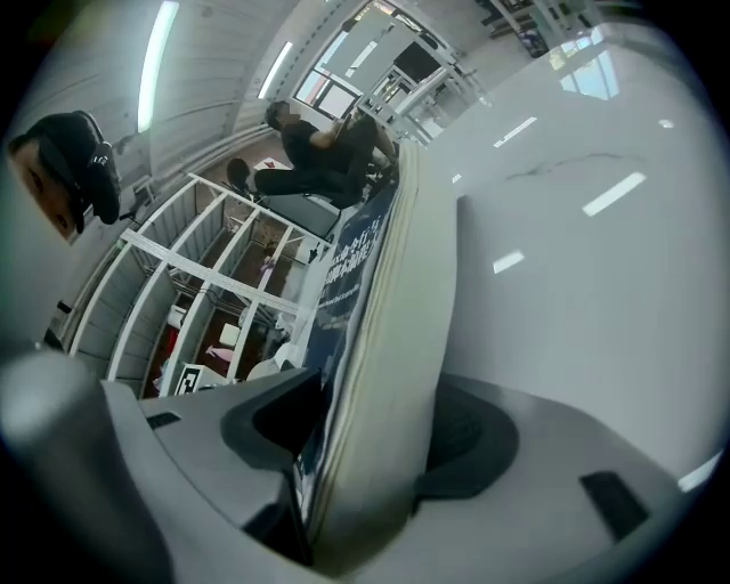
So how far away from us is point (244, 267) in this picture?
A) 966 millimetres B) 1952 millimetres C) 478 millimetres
B
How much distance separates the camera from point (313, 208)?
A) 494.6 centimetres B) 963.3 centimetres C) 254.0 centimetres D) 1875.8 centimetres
C
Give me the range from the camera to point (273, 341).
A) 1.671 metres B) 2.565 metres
A
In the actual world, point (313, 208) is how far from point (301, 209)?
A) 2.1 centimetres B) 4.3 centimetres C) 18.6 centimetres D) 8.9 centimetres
C
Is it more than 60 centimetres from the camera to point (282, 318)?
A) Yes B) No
A
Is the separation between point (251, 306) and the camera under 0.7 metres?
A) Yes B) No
B
